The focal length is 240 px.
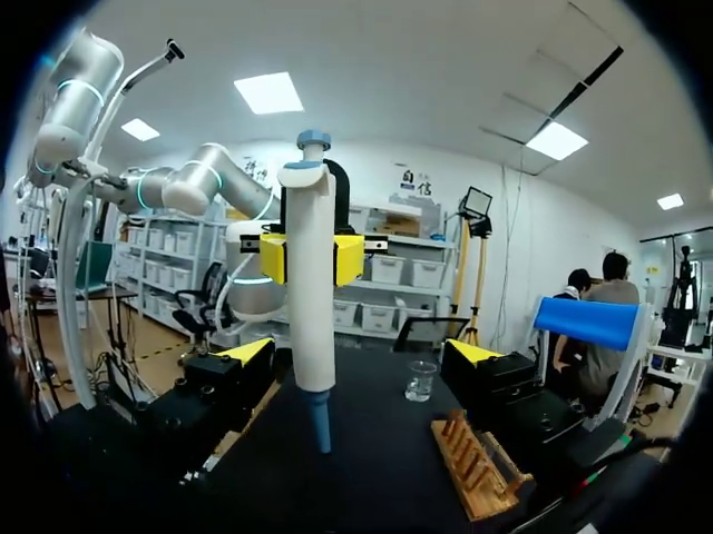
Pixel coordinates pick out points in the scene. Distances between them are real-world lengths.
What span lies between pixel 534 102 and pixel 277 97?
241.6 cm

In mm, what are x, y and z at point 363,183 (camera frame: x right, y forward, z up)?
(26, 2576, 878)

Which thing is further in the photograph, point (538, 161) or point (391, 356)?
point (538, 161)

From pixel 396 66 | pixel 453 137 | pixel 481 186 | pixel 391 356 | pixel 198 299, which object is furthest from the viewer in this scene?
pixel 481 186

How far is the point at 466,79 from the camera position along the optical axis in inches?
52.65

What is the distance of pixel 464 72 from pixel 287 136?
2243 mm

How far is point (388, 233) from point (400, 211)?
244 mm

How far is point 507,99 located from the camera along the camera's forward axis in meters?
1.40

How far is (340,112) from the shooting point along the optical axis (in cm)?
213.3

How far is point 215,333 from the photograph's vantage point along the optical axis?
202.6 centimetres

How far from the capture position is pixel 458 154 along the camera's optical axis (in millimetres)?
2572

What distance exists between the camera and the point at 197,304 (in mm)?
2022

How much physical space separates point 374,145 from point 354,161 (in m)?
0.34

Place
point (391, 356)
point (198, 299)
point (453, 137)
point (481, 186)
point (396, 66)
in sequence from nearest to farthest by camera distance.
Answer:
point (391, 356) → point (396, 66) → point (198, 299) → point (453, 137) → point (481, 186)

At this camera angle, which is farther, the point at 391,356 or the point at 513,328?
the point at 513,328

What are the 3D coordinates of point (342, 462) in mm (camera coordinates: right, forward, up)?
(-27, 244, -290)

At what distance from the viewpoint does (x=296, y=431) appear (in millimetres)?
303

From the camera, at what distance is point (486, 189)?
8.291ft

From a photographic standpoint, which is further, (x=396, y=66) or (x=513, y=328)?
(x=513, y=328)

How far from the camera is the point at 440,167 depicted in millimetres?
2565

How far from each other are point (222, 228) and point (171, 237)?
2.307ft

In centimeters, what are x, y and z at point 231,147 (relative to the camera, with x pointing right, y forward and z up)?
(-186.2, 271.3, 161.7)

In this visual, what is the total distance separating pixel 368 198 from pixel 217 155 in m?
2.17
